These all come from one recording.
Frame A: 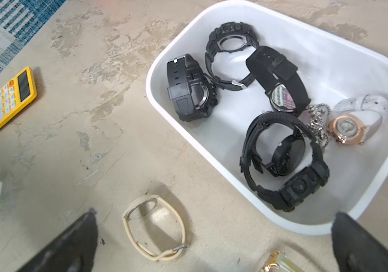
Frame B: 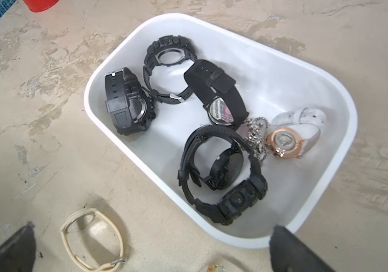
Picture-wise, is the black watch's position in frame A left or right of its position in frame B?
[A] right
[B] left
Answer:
A
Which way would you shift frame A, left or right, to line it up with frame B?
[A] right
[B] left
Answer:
B
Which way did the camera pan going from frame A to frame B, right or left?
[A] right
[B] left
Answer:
A
